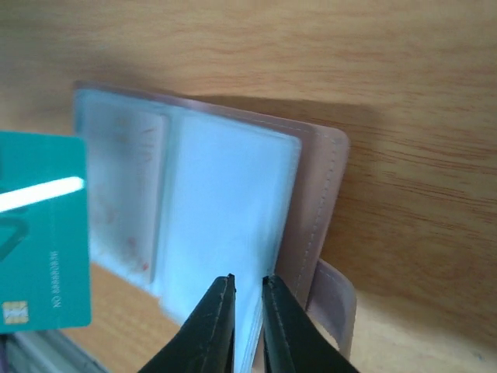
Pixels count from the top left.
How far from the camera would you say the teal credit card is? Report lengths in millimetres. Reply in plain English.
In camera coordinates, the teal credit card has a depth of 116 mm.
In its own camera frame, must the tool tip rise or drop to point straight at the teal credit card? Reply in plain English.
In image space, the end effector points at the teal credit card after moving up.
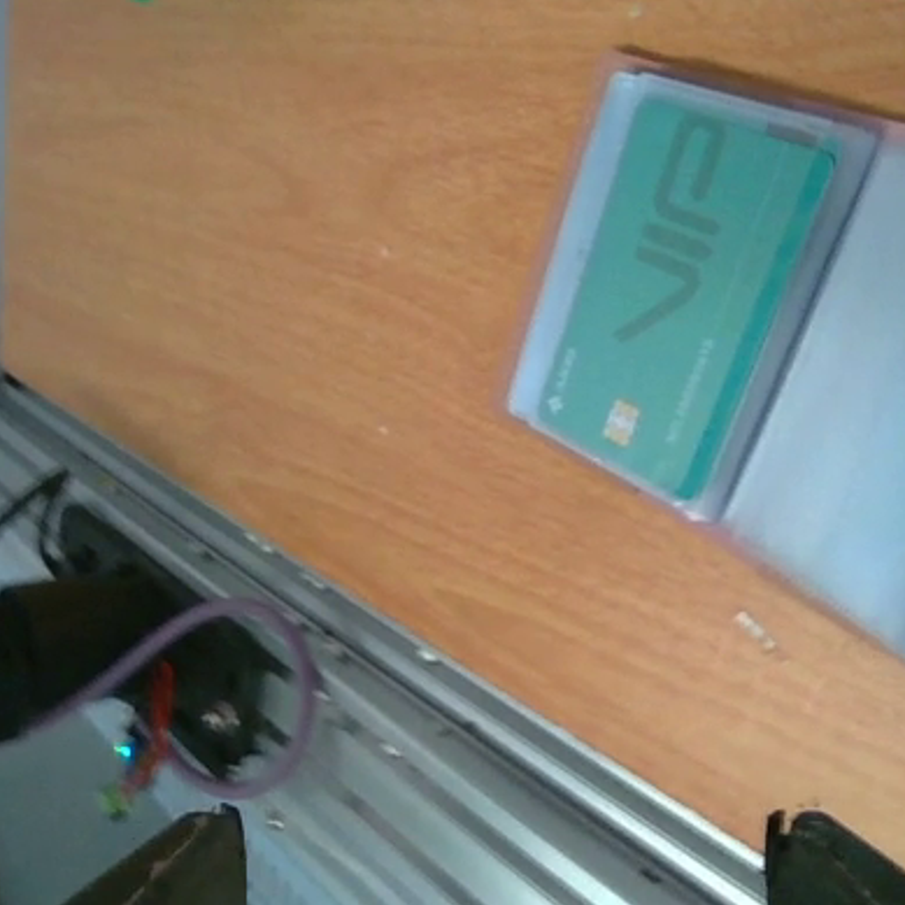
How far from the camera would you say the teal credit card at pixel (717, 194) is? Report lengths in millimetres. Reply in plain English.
In camera coordinates, the teal credit card has a depth of 213 mm.
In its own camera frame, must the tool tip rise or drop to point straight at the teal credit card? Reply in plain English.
In image space, the end effector points at the teal credit card after moving up.
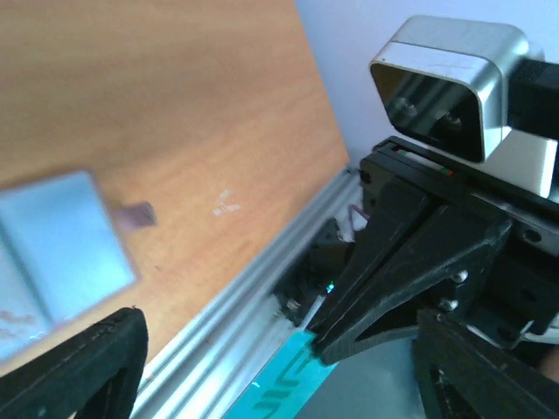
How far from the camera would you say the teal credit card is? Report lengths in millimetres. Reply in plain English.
In camera coordinates, the teal credit card has a depth of 133 mm.
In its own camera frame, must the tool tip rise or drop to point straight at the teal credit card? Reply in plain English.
In image space, the end effector points at the teal credit card after moving down.
